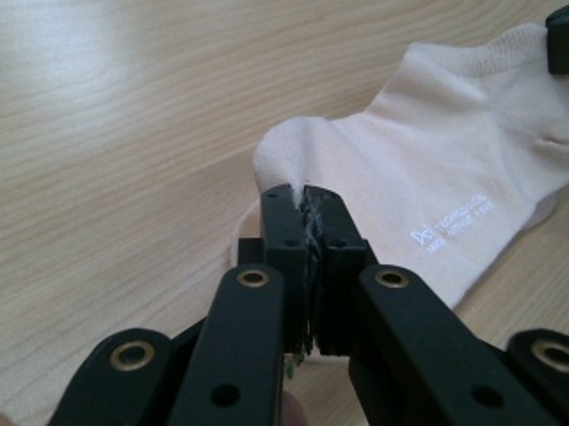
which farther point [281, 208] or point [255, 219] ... point [255, 219]
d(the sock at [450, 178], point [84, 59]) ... 7.4 inches
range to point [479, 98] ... 6.9 inches
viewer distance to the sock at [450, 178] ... 6.6 inches
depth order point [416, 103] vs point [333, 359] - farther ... point [416, 103]
